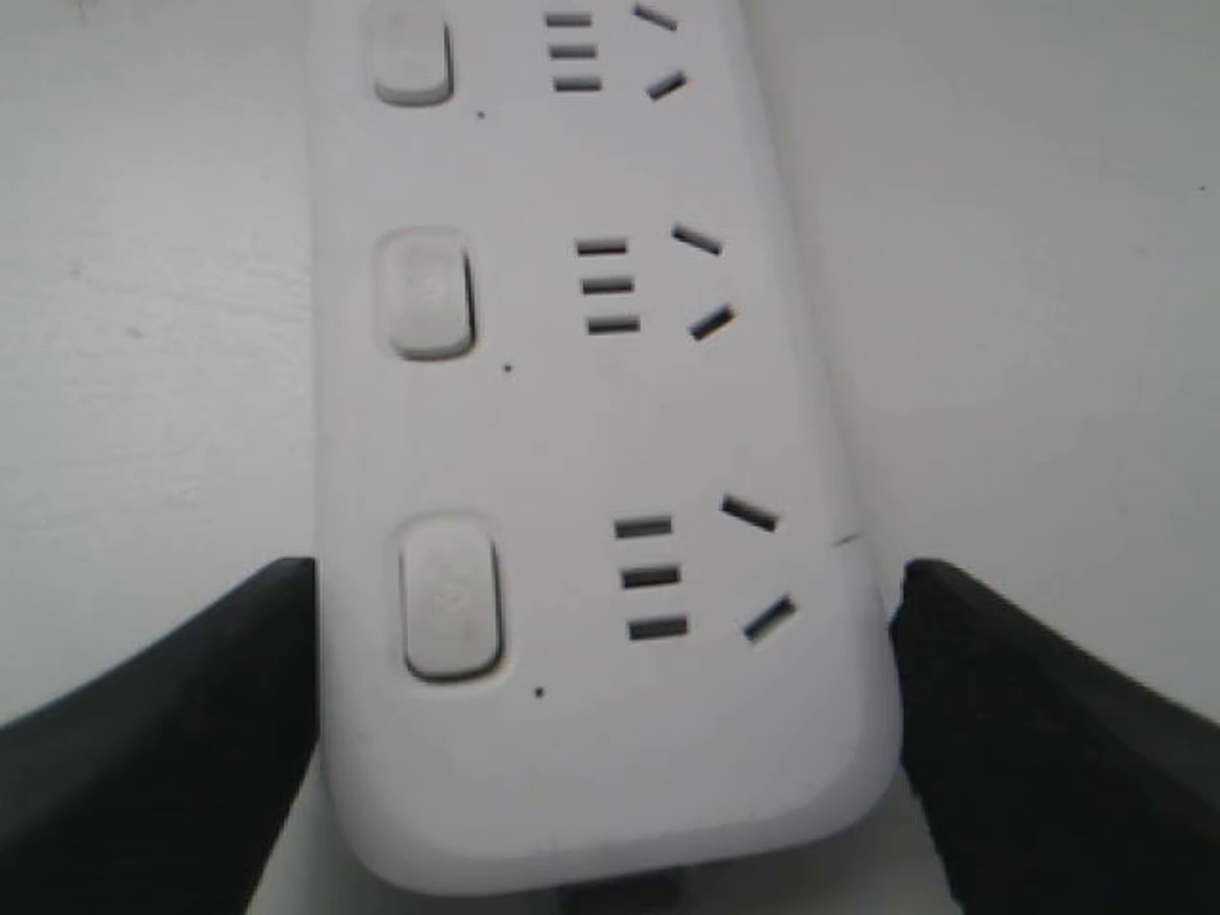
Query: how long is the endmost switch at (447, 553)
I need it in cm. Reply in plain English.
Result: The longest measurement of the endmost switch at (447, 553) is around 1.9 cm.
